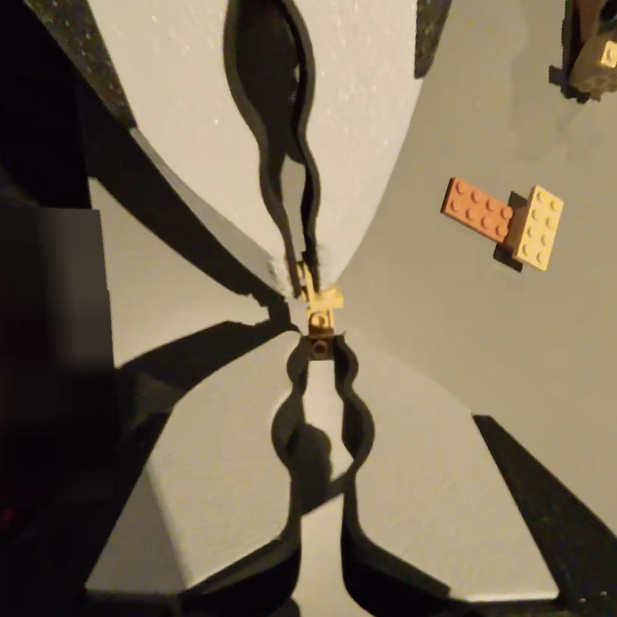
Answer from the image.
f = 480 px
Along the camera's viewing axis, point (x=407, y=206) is 20 centimeters out.
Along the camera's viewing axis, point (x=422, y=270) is 20 centimeters out.
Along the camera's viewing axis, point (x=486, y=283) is 21 centimeters out.
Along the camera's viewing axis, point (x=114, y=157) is 17 centimeters out.
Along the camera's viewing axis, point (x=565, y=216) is 23 centimeters out.
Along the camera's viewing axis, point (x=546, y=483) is 8 centimeters out.
